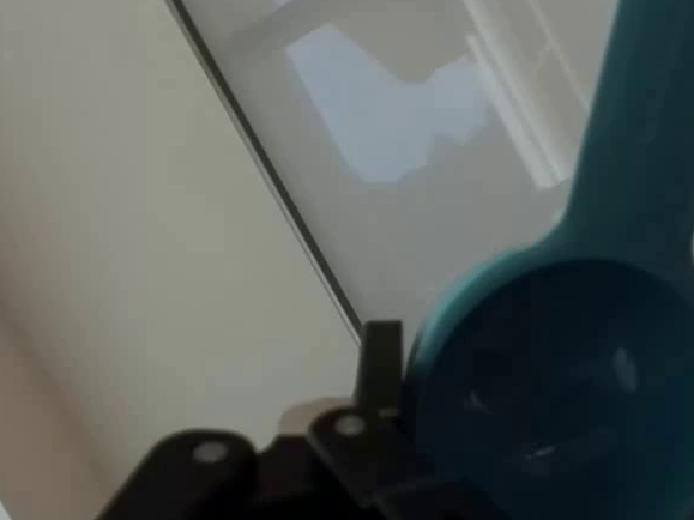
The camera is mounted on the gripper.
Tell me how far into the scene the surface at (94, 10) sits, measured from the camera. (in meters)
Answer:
1.775 m.
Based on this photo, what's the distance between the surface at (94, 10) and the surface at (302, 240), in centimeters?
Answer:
61.2 cm.
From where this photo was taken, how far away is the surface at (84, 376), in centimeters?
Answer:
191.3 cm.
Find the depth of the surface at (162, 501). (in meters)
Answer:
0.106 m.
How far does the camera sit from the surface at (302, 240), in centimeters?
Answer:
179.2 cm.
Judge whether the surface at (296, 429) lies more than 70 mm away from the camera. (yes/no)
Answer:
Yes.
